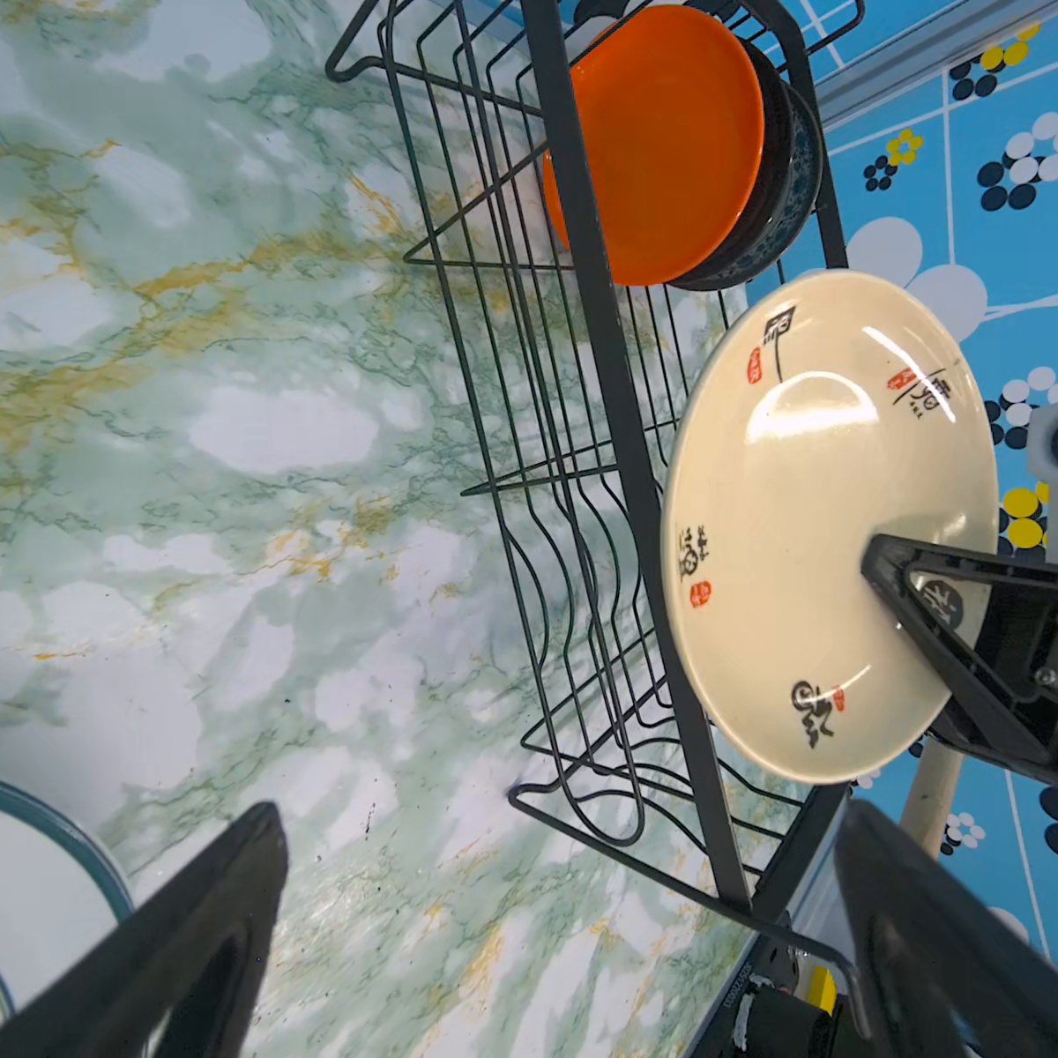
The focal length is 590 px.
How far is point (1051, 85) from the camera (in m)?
0.54
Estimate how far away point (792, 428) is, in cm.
21.4
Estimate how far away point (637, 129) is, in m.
0.39
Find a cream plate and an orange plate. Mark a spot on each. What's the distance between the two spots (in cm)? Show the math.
Cream plate: pixel (835, 438), depth ≈ 22.1 cm
Orange plate: pixel (665, 85), depth ≈ 37.7 cm
Difference across the image ≈ 22.7 cm
Depth difference = 37.7 - 22.1 = 15.6 cm
Straight-line distance = √(difference across the image² + depth difference²) = √(22.7² + 15.6²) = 27.5 cm
